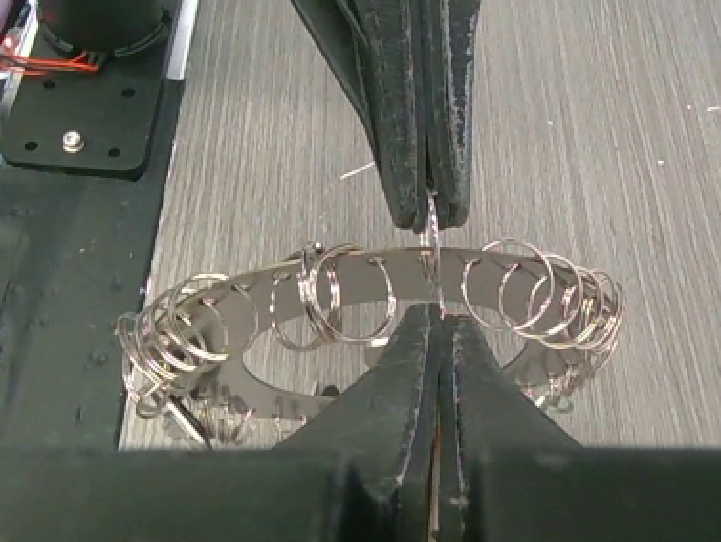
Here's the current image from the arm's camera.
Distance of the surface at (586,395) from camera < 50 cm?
Yes
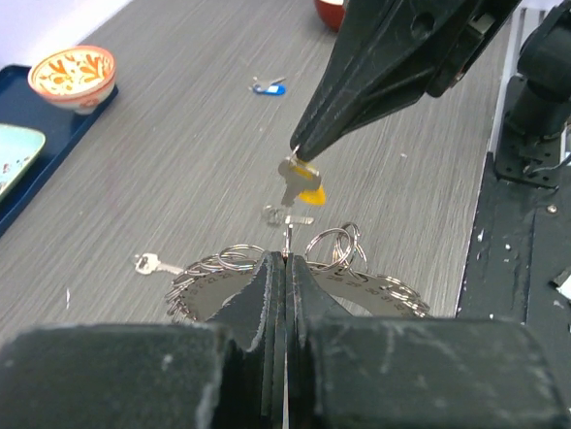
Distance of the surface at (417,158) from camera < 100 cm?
Yes
